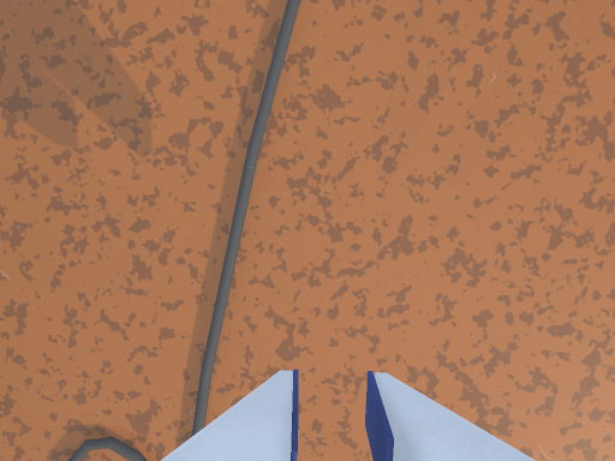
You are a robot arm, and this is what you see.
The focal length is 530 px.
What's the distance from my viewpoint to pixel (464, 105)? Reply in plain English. From the viewpoint of this photo, pixel (464, 105) is 6.6 inches away.
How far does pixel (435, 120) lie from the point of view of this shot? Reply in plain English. The scene depth at pixel (435, 120) is 6.6 inches.
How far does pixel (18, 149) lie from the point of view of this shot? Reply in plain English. The scene depth at pixel (18, 149) is 6.8 inches.
